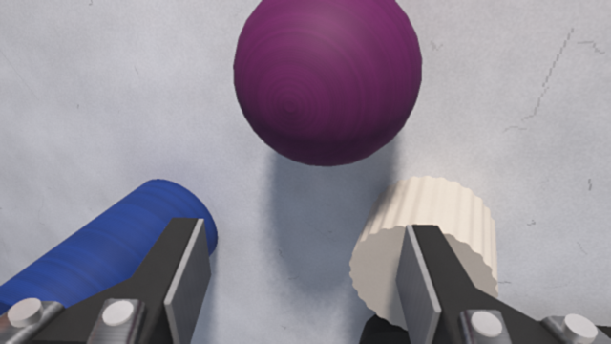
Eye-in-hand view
Distance from camera to the cylinder at <107, 247>: does it exceed 10 inches? Answer yes or no. Answer: no
For this image, determine the depth of the cap at <421, 207>. Report lengths in inches. Answer: 4.1 inches
Which is the closer of the two, the ball at <327, 76> or the point at <501, 164>? Answer: the ball at <327, 76>
Note to self: check how much farther the point at <523, 256> is from the camera than the point at <465, 39>. Report lengths in inches. Answer: 0.9 inches
